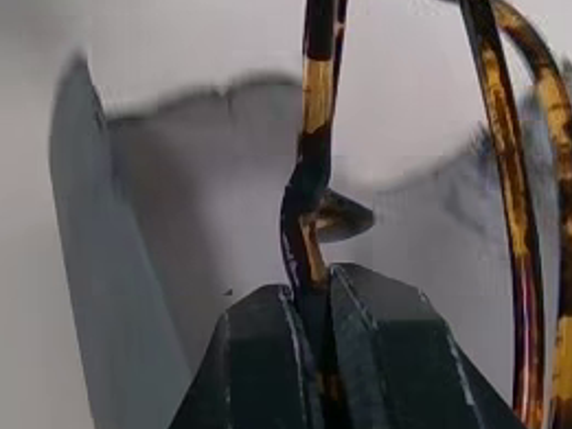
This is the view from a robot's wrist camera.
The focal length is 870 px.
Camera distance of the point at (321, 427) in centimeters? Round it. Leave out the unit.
7
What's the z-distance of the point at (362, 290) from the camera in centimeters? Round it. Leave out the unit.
8
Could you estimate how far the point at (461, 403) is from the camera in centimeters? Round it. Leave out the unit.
7
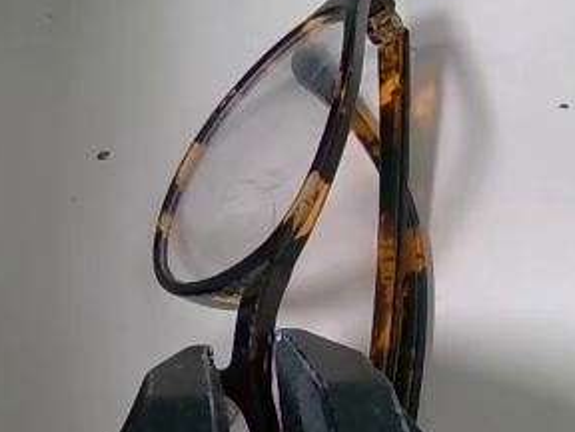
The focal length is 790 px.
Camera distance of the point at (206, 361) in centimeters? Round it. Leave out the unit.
9
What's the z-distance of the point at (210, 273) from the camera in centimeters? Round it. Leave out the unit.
14
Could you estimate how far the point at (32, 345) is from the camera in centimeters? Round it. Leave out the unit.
15
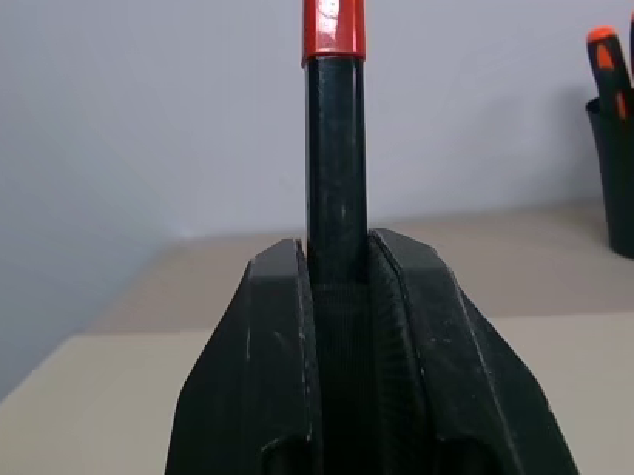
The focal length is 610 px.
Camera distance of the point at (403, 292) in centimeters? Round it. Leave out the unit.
8
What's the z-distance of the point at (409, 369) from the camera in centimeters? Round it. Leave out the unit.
7
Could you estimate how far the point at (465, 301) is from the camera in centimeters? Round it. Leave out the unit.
8
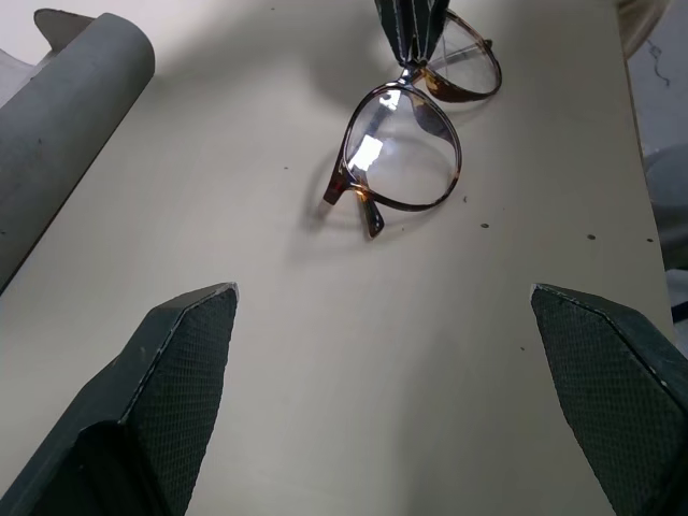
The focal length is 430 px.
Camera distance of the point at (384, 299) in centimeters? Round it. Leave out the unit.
14
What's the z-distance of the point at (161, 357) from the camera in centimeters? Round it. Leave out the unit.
6
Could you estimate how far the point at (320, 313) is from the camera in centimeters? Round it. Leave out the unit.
14
